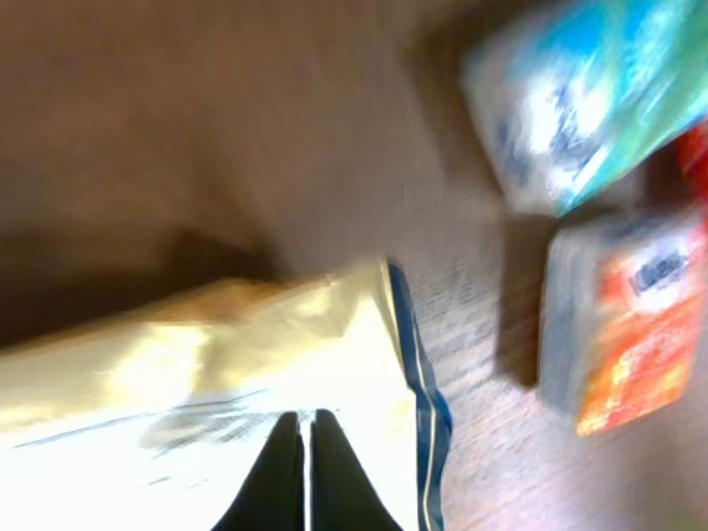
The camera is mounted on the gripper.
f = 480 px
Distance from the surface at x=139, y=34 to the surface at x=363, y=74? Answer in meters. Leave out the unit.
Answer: 0.066
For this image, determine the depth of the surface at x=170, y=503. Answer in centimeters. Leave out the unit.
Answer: 15.3
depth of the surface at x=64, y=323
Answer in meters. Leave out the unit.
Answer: 0.135
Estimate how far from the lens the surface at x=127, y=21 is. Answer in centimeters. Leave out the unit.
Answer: 12.2
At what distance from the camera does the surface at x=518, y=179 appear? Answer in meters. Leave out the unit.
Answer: 0.162
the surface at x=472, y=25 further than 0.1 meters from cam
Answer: Yes
